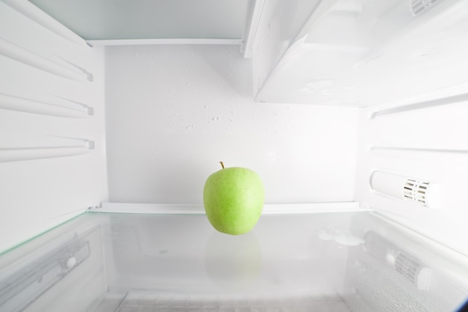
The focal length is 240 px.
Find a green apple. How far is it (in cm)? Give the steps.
Location: (233, 200)
Edge pixels: (231, 234), (235, 167)
Size in the image = √((235 - 231)² + (234 - 167)²) = 67 px
Actual size ≈ 8.3 cm
Distance from the camera = focal length × actual size / size in the image = 240 × 8.3 / 67 = 29.7 cm
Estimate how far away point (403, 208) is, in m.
0.335
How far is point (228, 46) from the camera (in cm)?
38.9
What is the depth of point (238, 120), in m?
0.396
